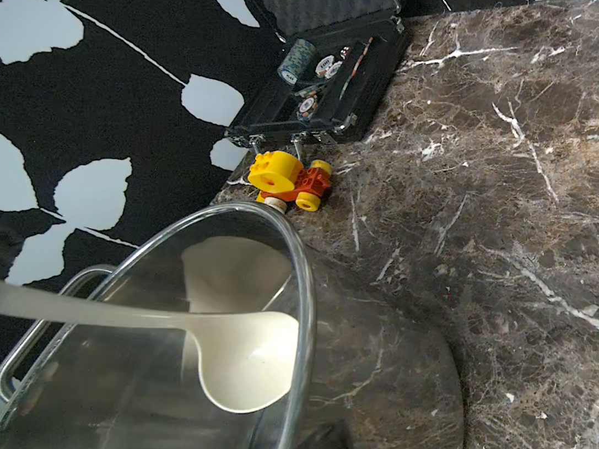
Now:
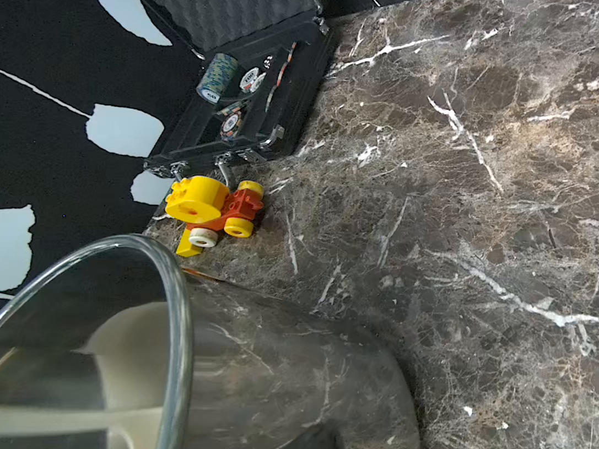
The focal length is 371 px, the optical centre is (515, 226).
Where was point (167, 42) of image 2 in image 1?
[256, 24]
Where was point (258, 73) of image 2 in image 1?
[333, 61]
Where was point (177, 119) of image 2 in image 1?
[256, 95]
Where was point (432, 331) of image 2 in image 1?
[481, 320]
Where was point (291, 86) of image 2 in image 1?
[365, 78]
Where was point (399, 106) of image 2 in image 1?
[465, 108]
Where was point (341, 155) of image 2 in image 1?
[406, 147]
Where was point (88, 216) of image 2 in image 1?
[174, 173]
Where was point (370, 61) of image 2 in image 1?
[439, 63]
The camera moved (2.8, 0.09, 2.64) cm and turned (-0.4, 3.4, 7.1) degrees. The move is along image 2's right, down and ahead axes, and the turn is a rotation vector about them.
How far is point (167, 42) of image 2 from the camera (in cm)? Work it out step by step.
Match in image 1: (256, 24)
Lens distortion: small, but non-square pixels can throw off triangulation
Estimated depth ≈ 60.4 cm
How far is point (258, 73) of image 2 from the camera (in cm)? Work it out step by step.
Match in image 1: (333, 61)
Lens distortion: small, but non-square pixels can throw off triangulation
Estimated depth ≈ 58.6 cm
